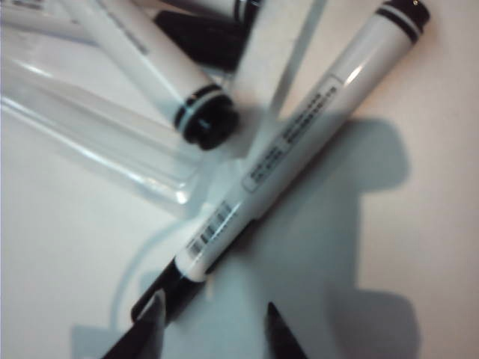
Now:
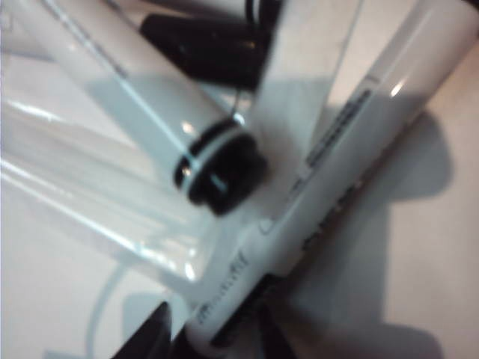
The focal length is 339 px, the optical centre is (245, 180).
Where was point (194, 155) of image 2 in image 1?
[189, 105]
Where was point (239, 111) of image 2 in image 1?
[224, 87]
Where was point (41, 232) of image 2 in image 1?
[55, 184]
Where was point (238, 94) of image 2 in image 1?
[224, 76]
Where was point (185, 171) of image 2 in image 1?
[182, 116]
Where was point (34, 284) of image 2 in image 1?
[47, 228]
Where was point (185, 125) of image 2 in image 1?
[183, 85]
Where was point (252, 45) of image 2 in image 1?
[237, 38]
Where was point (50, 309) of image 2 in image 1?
[59, 249]
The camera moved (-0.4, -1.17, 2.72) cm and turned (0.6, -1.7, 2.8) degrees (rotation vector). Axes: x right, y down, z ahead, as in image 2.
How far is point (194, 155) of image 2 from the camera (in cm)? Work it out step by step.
Match in image 1: (189, 105)
Lens distortion: small
Without the rotation = (189, 105) rotated by (-0.6, 1.7, -2.8) degrees = (196, 112)
Disparity in y = 112 - 155 = -43 px
Pixels from centre = 112 - 180 = -68 px
Depth = (focal length * move down - pixels from centre * move ahead) / disparity = (339 * (-1.17) - (-68) * 2.72) / (-43) = (-396.63 - (-184.96)) / (-43) = -211.67 / (-43) = 4.9 cm
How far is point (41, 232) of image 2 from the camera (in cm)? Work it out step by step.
Match in image 1: (55, 184)
Lens distortion: small
Without the rotation = (55, 184) rotated by (-0.6, 1.7, -2.8) degrees = (68, 196)
Disparity in y = 196 - 232 = -36 px
Pixels from centre = 196 - 180 = 16 px
Depth = (focal length * move down - pixels from centre * move ahead) / disparity = (339 * (-1.17) - 16 * 2.72) / (-36) = (-396.63 - 43.52) / (-36) = -440.15 / (-36) = 12.2 cm
